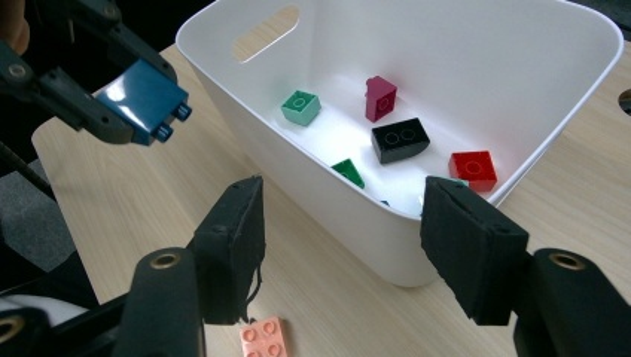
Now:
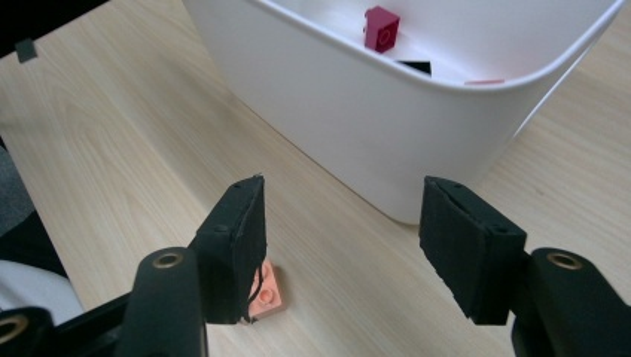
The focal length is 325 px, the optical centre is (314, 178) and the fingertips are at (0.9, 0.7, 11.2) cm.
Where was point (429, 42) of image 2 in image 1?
[426, 108]
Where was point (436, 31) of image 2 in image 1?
[431, 101]
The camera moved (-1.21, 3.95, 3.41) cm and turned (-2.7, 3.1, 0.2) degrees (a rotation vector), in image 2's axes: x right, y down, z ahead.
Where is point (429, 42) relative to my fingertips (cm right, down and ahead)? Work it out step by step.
Same point in image 1: (426, 108)
Lens distortion: small
Without the rotation = (426, 108) rotated by (2.7, -3.1, -0.2) degrees = (408, 93)
Parallax in y = 93 − 42 = 51 px
Pixels from centre = 93 − 178 = -85 px
Depth = (focal length × move down − pixels from centre × move ahead) ÷ parallax = (325 × 3.95 − (-85) × 3.41) ÷ 51 = (1283.75 − (-289.85)) ÷ 51 = 1573.6 ÷ 51 = 30.9 cm
Right of the camera = (x − centre x) × depth ÷ focal length = (429 − 314) × 30.9 ÷ 325 = 10.9 cm
Down from the camera = (y − centre y) × depth ÷ focal length = (42 − 178) × 30.9 ÷ 325 = -12.9 cm
From the fingertips = (right, down, depth) − fingertips = (10.9, -12.9, 30.9) − (0.9, 0.7, 11.2) = (10.0, -13.6, 19.7) cm
Is that point where the fingertips would close? no
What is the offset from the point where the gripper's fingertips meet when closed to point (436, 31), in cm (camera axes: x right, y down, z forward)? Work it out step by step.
Same point in image 1: (431, 101)
Lens distortion: small
Without the rotation = (431, 101) rotated by (2.7, -3.1, -0.2) degrees = (413, 86)
Parallax in y = 86 − 31 = 55 px
Pixels from centre = 86 − 178 = -92 px
Depth = (focal length × move down − pixels from centre × move ahead) ÷ parallax = (325 × 3.95 − (-92) × 3.41) ÷ 55 = (1283.75 − (-313.72)) ÷ 55 = 1597.47 ÷ 55 = 29.0 cm
Right of the camera = (x − centre x) × depth ÷ focal length = (436 − 314) × 29.0 ÷ 325 = 10.9 cm
Down from the camera = (y − centre y) × depth ÷ focal length = (31 − 178) × 29.0 ÷ 325 = -13.1 cm
From the fingertips = (right, down, depth) − fingertips = (10.9, -13.1, 29.0) − (0.9, 0.7, 11.2) = (10.0, -13.8, 17.8) cm
Is that point where the fingertips would close? no
